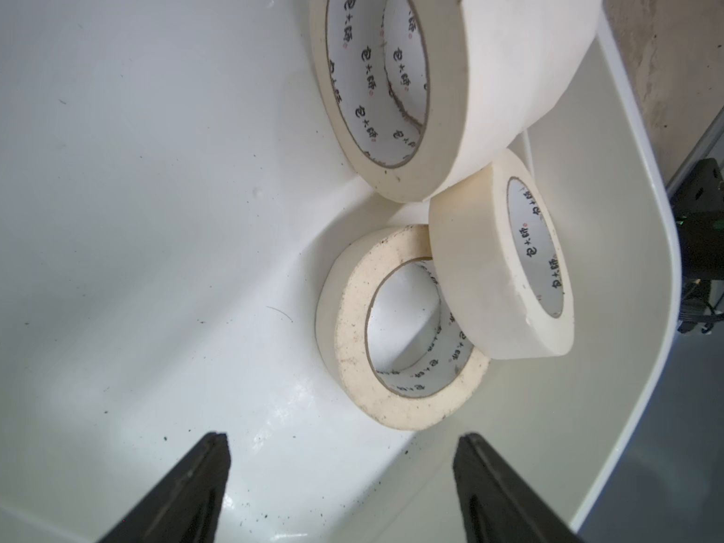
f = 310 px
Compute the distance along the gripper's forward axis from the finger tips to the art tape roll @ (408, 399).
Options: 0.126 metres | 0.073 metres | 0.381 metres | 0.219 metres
0.073 metres
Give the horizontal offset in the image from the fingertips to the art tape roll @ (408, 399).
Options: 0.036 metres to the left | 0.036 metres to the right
0.036 metres to the right
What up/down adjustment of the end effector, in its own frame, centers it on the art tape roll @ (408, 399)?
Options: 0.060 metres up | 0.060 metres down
0.060 metres down
